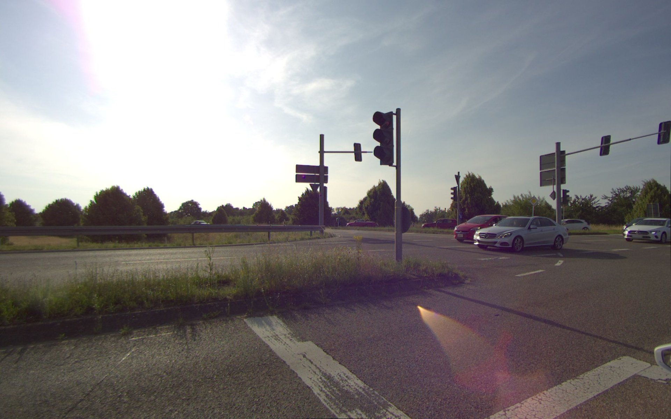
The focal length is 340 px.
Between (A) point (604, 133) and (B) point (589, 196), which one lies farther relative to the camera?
(B) point (589, 196)

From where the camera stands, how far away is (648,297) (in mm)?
6217

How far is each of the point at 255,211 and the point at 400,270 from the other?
7132cm

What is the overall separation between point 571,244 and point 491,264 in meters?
9.71

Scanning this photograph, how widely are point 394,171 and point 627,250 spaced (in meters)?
12.8

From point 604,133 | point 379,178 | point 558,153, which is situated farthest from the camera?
point 379,178

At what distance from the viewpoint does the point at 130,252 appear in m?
10.9

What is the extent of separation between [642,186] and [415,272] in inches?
2599

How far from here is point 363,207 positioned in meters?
56.9

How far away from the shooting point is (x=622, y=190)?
67.8m

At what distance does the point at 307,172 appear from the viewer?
26.0 m

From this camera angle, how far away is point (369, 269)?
6.98 meters

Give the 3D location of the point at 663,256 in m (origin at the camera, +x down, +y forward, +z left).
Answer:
(1.54, 12.55, -11.86)

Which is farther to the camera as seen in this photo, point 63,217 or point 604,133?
point 63,217

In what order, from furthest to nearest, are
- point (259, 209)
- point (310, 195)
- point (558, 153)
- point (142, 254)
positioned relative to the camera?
point (259, 209) > point (310, 195) > point (558, 153) > point (142, 254)

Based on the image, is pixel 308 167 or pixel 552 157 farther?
pixel 552 157

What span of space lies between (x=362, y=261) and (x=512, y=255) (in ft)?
23.5

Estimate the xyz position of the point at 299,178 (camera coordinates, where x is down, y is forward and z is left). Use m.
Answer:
(-2.39, 25.86, 2.92)

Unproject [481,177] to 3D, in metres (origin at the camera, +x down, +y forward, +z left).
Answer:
(-4.47, 47.04, -19.57)

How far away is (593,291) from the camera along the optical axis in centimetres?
665

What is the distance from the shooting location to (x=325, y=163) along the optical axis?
86.6ft

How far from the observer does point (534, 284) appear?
7189mm

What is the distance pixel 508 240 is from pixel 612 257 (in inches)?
135
